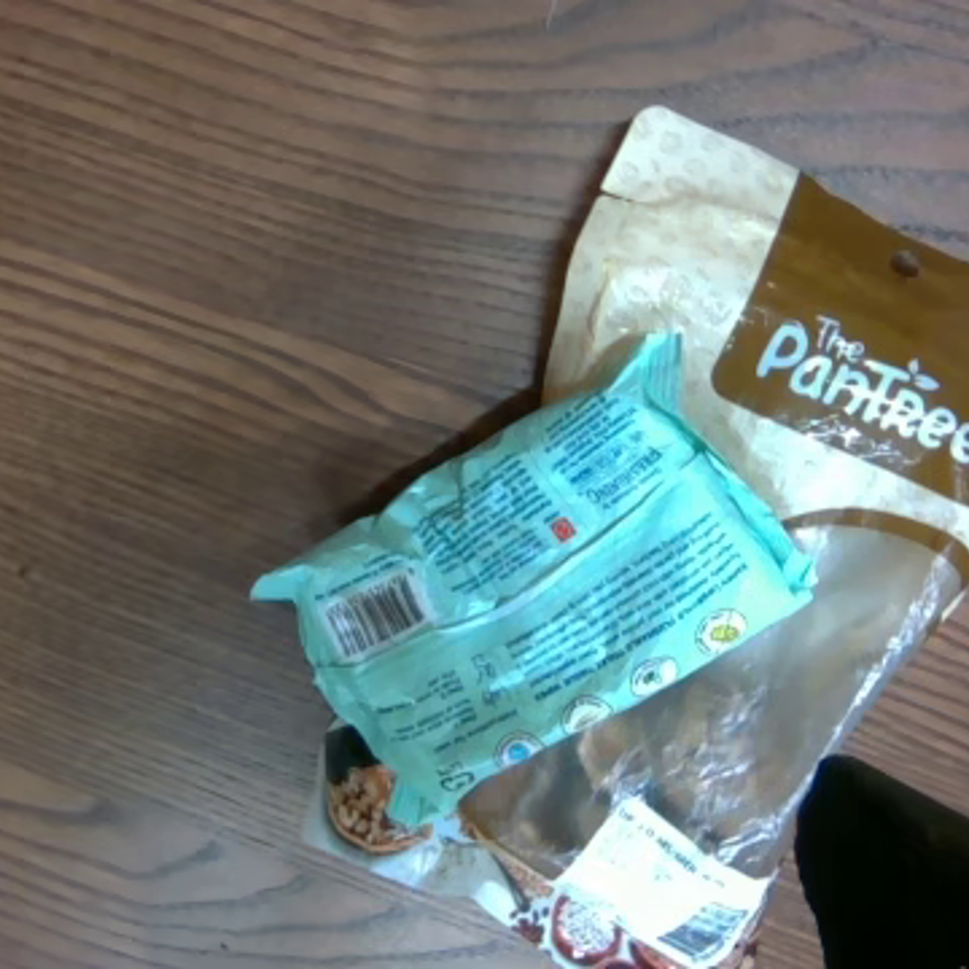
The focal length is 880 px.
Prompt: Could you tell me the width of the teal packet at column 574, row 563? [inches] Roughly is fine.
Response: Approximately 3 inches.

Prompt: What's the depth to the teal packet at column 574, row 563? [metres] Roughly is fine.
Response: 0.21 metres, roughly.

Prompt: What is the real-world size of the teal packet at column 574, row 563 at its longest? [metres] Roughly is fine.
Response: My estimate is 0.11 metres.

